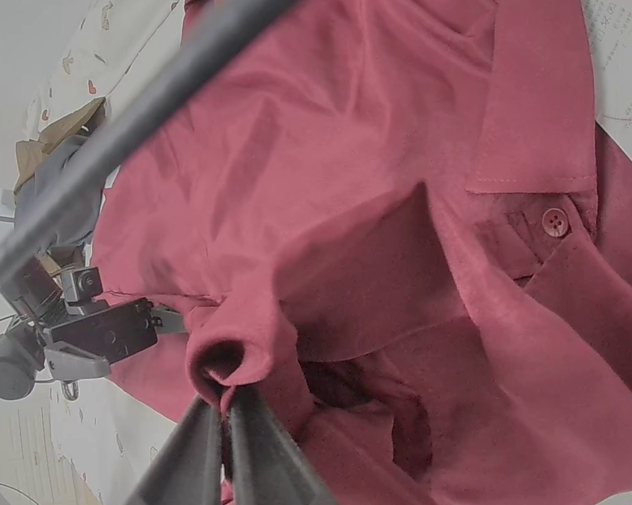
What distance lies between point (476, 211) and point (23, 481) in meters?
2.912

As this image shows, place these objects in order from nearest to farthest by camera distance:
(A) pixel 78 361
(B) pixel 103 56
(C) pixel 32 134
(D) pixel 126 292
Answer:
(A) pixel 78 361 < (D) pixel 126 292 < (B) pixel 103 56 < (C) pixel 32 134

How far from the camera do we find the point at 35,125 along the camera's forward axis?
2.783 feet

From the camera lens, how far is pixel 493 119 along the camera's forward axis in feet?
0.428

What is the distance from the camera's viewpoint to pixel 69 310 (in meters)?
0.244

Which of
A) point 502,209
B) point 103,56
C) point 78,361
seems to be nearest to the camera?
point 502,209

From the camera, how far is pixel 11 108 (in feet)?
3.000

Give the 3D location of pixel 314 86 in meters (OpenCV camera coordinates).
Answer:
(0.003, -0.106, 0.194)

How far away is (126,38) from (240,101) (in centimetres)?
46.9

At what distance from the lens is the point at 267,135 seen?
22.3cm

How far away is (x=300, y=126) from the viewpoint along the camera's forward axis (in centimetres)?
20.6

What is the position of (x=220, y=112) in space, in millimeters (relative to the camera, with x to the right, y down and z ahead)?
(-78, -120, 251)

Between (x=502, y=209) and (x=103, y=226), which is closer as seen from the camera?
(x=502, y=209)

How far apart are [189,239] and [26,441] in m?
2.706

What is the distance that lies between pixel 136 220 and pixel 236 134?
8.37 inches

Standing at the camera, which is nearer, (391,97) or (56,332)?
(391,97)

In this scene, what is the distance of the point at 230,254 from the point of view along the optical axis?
0.732 feet

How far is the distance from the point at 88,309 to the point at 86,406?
0.456 metres

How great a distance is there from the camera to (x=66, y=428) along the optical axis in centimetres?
64.9

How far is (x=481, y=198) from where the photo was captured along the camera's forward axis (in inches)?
5.45

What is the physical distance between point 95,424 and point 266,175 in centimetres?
58.5

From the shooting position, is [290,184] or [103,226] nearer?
[290,184]

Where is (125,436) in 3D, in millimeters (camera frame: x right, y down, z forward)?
(-251, 268, 368)
